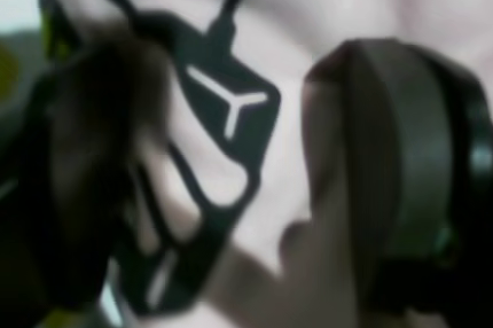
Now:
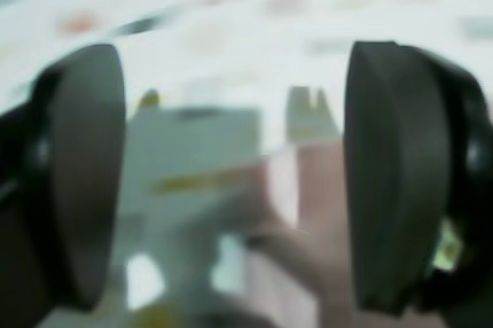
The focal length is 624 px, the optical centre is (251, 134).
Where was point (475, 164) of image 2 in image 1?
on the gripper
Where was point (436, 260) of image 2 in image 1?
on the gripper
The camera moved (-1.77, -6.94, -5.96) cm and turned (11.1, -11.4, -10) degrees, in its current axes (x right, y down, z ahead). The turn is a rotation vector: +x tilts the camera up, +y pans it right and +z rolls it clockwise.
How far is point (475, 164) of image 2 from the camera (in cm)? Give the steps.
Match in image 1: it moves with the camera, so can't triangulate
Depth ≈ 8.1 cm
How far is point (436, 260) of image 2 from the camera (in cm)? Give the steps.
Match in image 1: it moves with the camera, so can't triangulate
Depth ≈ 8.6 cm
